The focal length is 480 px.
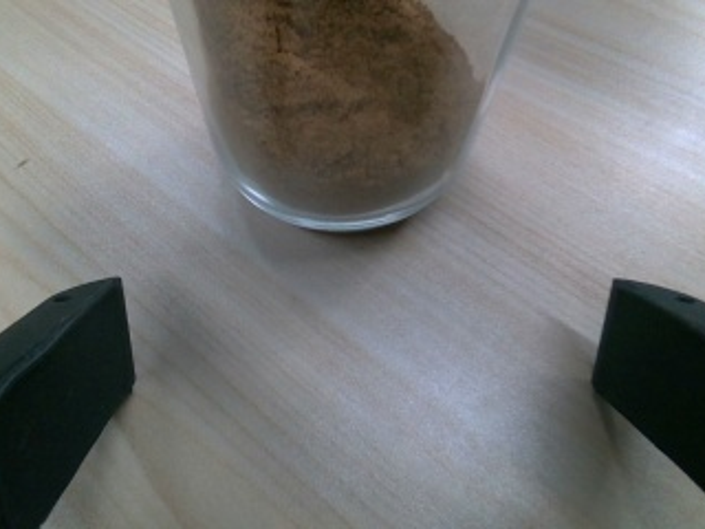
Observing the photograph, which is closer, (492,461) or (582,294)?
(492,461)

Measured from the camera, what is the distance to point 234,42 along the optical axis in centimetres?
9.1

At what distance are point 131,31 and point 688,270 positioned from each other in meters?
0.207

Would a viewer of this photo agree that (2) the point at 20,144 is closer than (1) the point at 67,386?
No

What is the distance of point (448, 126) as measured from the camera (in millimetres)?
114

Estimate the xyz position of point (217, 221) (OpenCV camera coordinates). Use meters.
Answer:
(-0.041, -0.013, 0.144)

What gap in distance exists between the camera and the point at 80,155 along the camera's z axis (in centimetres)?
15.2

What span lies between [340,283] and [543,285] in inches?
2.26

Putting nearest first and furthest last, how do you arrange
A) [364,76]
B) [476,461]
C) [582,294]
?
[364,76] < [476,461] < [582,294]

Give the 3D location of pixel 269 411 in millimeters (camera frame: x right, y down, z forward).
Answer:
(-21, 37, 120)

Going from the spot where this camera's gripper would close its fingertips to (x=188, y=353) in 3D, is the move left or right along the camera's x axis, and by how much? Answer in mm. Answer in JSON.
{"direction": "left", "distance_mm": 45}

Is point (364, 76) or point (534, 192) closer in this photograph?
point (364, 76)

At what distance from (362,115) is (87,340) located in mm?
69

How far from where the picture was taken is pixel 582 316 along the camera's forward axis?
13.6cm

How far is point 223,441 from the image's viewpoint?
0.116 meters

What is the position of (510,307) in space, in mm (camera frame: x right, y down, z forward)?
(43, 12, 136)

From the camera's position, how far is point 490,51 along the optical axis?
10.2 cm

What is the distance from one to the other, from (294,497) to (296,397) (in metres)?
0.023

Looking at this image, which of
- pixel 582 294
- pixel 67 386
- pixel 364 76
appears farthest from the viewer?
pixel 582 294

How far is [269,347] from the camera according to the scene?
127mm

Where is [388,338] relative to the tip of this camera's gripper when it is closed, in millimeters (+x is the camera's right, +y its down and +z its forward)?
(9, 13, 17)

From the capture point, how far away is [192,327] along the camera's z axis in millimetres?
129

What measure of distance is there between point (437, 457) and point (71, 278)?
0.112 metres

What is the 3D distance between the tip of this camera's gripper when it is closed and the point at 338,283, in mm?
25

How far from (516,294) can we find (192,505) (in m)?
0.100

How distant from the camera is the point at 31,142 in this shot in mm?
154

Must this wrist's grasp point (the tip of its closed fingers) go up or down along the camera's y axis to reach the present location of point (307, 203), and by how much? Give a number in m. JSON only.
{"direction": "up", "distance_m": 0.023}
